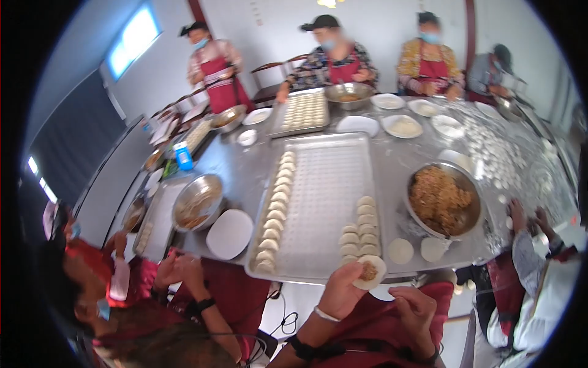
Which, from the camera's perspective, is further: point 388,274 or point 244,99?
point 244,99

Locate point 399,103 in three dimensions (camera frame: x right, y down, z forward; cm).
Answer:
(51.8, -45.4, 90.4)

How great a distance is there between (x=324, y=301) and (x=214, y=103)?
5.580 ft

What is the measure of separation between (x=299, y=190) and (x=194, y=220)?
0.456 metres

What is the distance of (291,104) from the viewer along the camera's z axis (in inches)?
42.75

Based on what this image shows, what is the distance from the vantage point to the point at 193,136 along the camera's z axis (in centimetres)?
119.1

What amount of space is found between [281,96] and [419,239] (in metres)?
1.114

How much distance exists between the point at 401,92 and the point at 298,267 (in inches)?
63.53

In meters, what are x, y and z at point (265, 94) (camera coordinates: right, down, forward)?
(-0.450, -0.963, 1.840)

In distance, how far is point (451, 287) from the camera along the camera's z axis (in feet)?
1.335

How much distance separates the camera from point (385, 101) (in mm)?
960

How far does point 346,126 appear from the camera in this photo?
0.818 m

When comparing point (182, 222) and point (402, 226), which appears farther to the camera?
point (182, 222)

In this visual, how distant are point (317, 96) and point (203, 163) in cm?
83.0

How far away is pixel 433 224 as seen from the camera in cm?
46.8

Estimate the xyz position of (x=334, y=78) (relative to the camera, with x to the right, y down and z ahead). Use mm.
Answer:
(178, -702, 1115)

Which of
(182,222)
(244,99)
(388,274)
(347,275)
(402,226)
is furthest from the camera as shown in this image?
(244,99)

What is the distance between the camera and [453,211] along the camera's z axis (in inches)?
18.24

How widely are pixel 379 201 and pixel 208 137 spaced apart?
1.086 m

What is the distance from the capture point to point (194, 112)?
2008 millimetres

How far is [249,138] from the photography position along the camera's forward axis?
2.972 ft

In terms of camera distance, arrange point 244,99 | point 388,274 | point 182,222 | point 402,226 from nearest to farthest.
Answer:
point 388,274 → point 402,226 → point 182,222 → point 244,99

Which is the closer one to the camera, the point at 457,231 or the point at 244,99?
the point at 457,231
